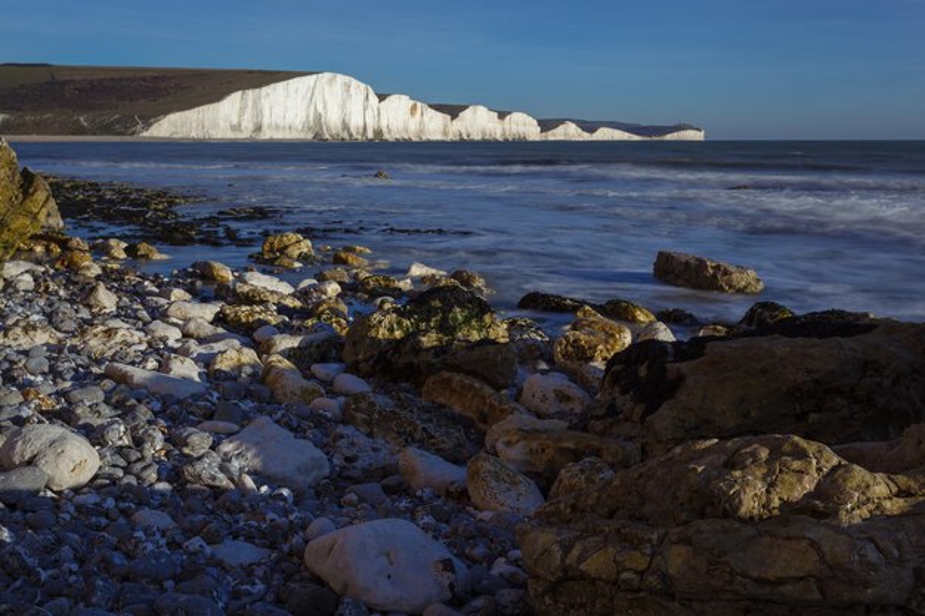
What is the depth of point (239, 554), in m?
3.033
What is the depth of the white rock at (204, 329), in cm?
673.8
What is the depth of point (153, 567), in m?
2.796
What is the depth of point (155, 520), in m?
3.164
